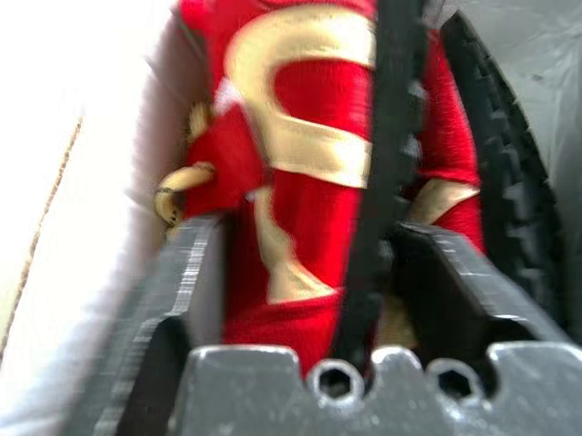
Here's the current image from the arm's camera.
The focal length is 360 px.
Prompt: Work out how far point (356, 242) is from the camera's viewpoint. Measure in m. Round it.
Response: 0.08 meters

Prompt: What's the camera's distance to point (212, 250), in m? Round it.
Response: 0.08 meters

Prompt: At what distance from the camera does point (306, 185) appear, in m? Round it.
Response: 0.08 meters

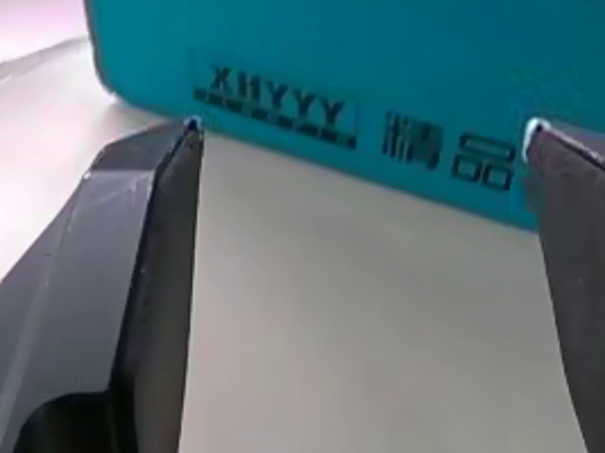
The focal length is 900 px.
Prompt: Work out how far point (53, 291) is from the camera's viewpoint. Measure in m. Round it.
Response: 0.07 meters

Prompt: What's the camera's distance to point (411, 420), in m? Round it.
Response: 0.20 meters

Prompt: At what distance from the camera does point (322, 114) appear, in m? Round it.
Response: 0.24 meters

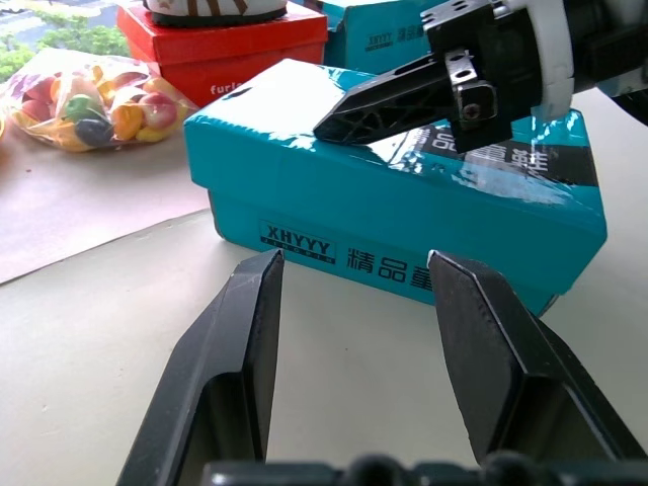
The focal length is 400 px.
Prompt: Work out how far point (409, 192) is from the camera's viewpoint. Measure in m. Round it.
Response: 0.18 meters

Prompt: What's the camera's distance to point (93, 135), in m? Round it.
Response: 0.31 meters

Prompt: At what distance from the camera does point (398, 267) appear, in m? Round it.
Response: 0.22 meters

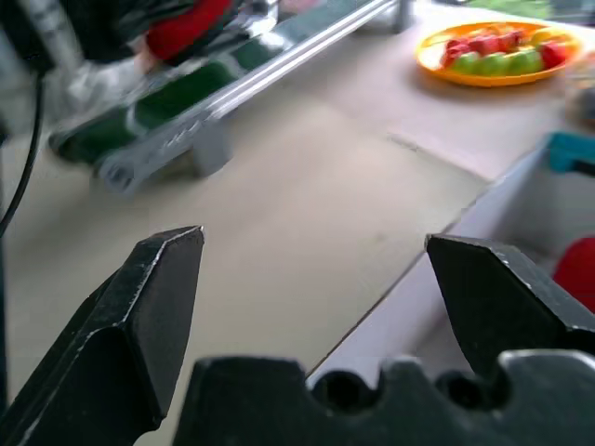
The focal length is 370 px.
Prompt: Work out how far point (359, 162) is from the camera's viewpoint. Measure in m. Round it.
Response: 0.35 meters

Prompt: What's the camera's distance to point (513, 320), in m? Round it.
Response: 0.07 meters

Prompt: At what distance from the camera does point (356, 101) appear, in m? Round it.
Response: 0.44 meters

